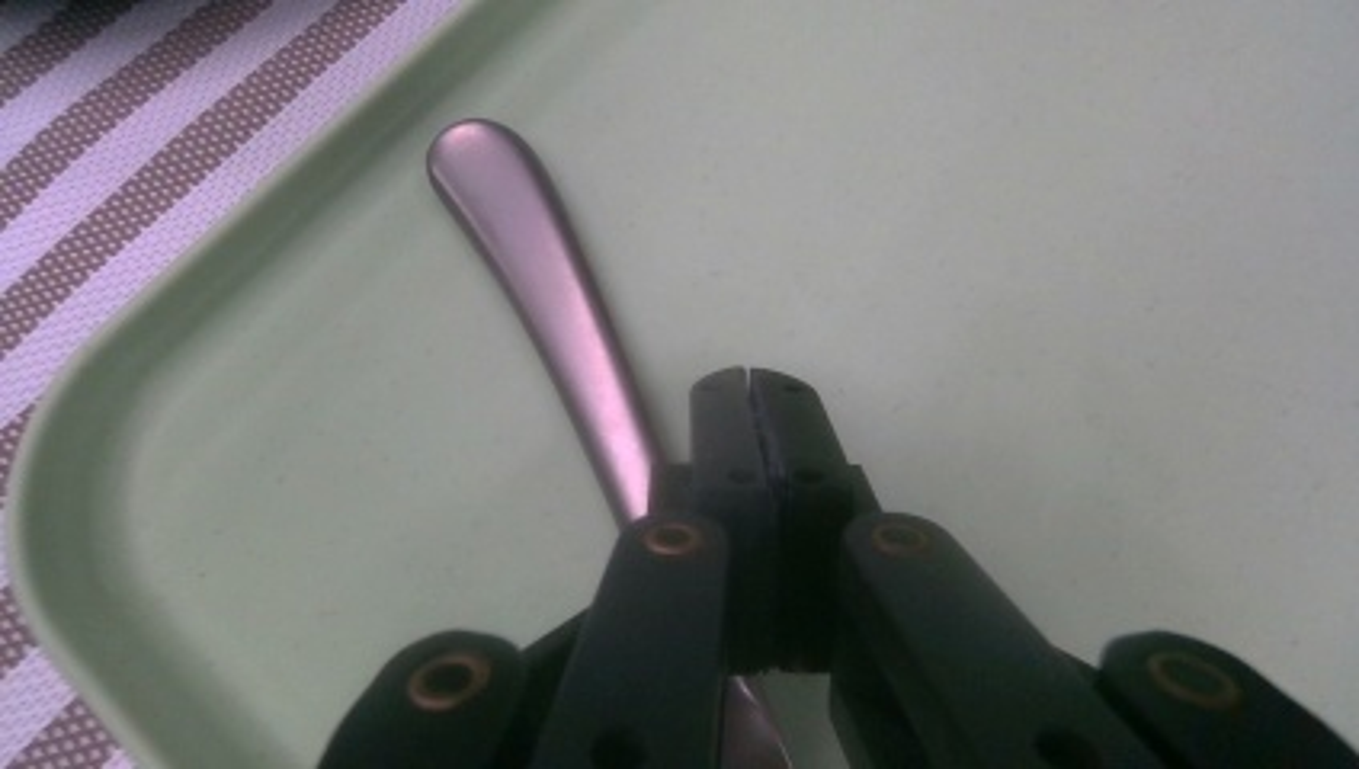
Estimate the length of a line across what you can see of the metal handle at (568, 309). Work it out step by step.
Actual size ≈ 1.4 cm
Endpoints: (526, 333), (599, 292)
Size in pixels = √((599 − 526)² + (333 − 292)²) = 84 px
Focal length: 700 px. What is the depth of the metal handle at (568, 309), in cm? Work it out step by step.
Distance from the camera = focal length × actual size ÷ size in pixels = 700 × 1.4 ÷ 84 = 11.7 cm
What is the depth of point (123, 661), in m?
0.102
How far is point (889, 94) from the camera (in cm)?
13.2
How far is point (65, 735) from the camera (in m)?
0.108
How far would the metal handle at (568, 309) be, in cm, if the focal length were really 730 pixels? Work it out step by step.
Distance from the camera = focal length × actual size ÷ size in pixels = 730 × 1.4 ÷ 84 = 12.2 cm
